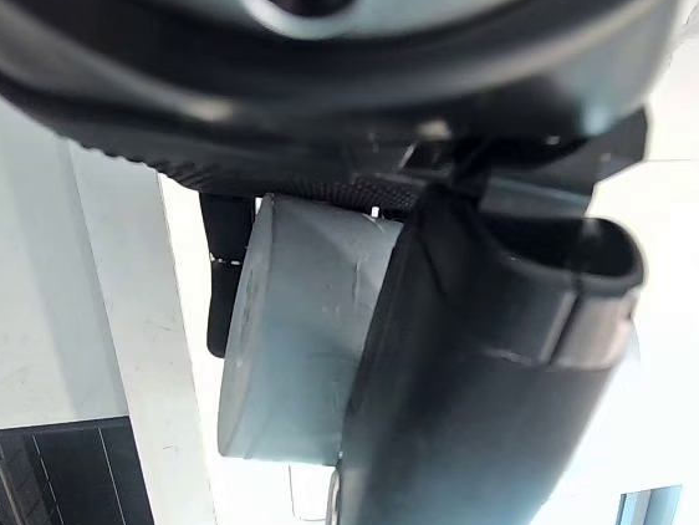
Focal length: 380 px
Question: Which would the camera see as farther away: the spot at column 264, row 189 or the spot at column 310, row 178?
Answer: the spot at column 264, row 189

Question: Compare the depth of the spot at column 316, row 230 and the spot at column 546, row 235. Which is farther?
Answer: the spot at column 316, row 230

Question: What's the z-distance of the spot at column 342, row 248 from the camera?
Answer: 8.8 centimetres

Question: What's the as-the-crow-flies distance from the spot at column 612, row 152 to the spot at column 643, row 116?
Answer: 2.0 centimetres

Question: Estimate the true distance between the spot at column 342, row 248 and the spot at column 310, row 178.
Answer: 2.5 centimetres

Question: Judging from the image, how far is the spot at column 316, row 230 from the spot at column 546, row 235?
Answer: 5.2 centimetres

